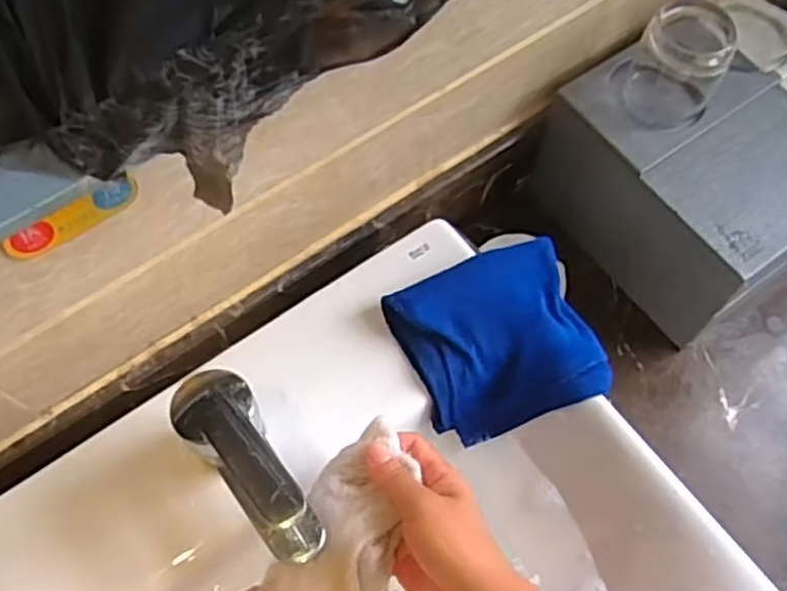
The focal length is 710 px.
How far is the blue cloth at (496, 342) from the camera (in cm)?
53.3
